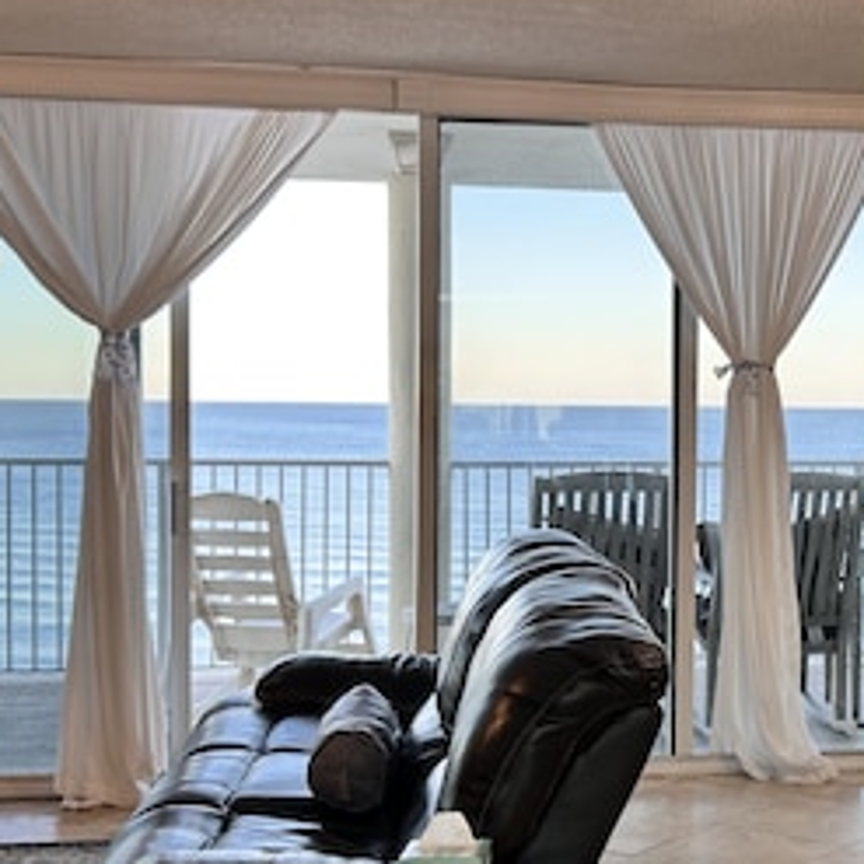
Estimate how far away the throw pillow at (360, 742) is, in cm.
340.8
